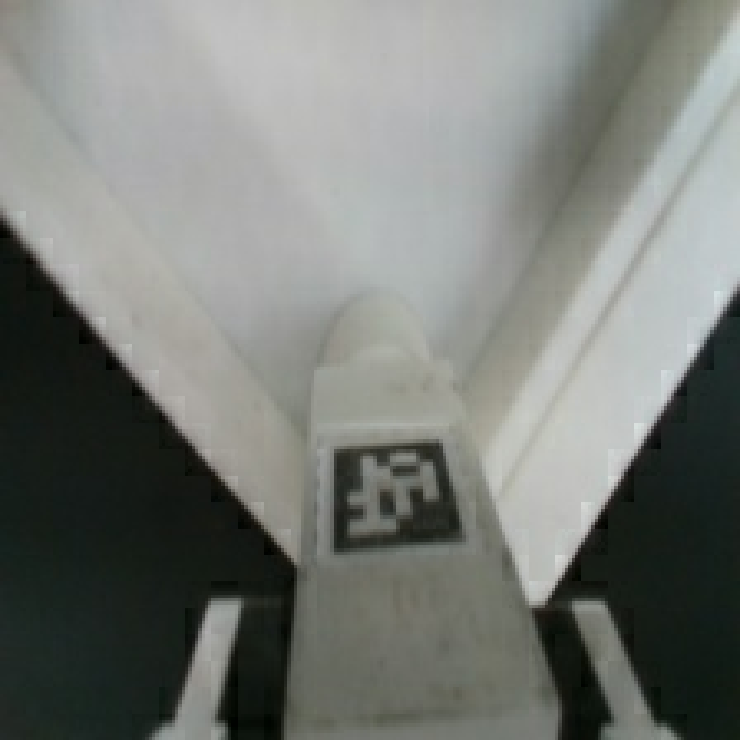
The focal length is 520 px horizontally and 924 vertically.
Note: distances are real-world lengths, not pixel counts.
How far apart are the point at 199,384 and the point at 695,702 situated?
17.2cm

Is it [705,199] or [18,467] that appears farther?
[18,467]

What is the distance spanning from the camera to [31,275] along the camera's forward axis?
14.0 centimetres

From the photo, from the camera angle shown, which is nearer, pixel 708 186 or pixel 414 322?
pixel 708 186

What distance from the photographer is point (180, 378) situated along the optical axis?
123mm

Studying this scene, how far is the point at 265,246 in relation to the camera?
0.458 ft

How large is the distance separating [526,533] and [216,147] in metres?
0.095

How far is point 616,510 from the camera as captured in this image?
16.1cm

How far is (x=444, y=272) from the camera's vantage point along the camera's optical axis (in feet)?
0.469

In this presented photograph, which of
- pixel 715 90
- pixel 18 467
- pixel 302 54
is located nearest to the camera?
pixel 715 90

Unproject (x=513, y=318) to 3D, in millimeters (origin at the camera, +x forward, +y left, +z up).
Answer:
(138, -37, 7)

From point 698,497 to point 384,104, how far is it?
119 mm

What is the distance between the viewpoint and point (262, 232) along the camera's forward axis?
0.139 m

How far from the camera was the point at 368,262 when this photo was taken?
142 millimetres

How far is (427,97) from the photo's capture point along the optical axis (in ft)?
0.439

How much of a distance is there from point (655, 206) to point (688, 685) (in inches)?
4.37

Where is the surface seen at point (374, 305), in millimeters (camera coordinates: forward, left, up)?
(141, 0, 9)

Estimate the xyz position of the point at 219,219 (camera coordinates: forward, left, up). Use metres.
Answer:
(0.138, 0.041, 0.021)

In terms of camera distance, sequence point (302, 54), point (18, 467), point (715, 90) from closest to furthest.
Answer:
point (715, 90) < point (302, 54) < point (18, 467)

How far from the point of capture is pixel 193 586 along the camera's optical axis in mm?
161

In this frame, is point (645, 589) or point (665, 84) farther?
point (645, 589)

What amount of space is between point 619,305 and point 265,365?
0.091 metres

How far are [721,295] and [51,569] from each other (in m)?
0.185
